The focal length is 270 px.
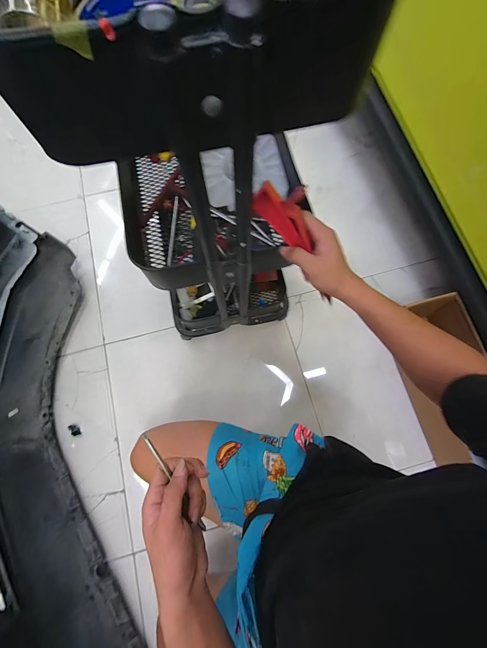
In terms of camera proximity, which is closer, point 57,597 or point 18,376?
point 57,597

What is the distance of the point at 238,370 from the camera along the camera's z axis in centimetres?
87.4

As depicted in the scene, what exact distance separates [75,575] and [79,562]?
1.11 inches

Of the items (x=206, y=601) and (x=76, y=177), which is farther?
(x=76, y=177)

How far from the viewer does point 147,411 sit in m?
0.854

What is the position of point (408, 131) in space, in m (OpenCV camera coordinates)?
(0.492, -0.577, 0.805)

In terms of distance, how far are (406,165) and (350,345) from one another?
593 millimetres

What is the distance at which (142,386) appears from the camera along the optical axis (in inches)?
33.96

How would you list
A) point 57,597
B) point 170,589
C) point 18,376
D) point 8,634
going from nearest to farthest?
point 170,589
point 8,634
point 57,597
point 18,376

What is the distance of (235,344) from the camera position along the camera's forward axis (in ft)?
2.886

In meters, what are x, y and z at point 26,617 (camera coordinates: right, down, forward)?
(-0.538, 0.729, 0.667)

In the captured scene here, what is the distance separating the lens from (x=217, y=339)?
871mm

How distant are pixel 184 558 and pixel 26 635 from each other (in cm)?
78.8

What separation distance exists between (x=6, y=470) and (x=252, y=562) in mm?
788

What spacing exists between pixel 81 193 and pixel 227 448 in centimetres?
108.2

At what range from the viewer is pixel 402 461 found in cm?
75.6

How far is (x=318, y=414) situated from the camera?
841 millimetres

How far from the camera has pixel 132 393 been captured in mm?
860

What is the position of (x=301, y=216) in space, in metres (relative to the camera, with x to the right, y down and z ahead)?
(0.081, -0.149, 0.374)

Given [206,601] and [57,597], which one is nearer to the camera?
[206,601]

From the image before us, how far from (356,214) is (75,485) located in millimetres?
1373

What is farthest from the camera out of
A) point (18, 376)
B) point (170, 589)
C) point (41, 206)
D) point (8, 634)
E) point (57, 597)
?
point (41, 206)

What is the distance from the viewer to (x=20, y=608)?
674mm
